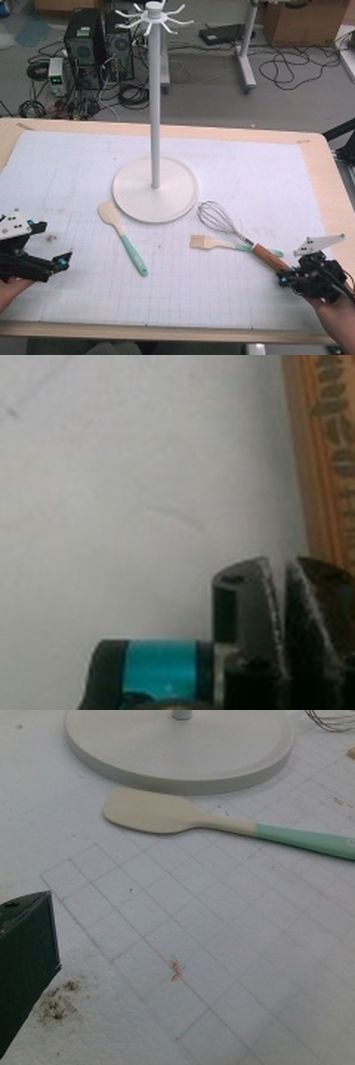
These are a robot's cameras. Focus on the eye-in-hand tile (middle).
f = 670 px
The distance between the lens and the whisk handle @ [353, 420] is 10.2 cm.
From where the picture was taken, the spot at [111, 485] is about 12.5 cm away.
The spot at [99, 356] appears at a camera distance of 13.4 cm.
The spot at [28, 604] and the whisk handle @ [353, 420] are 6.4 cm apart.
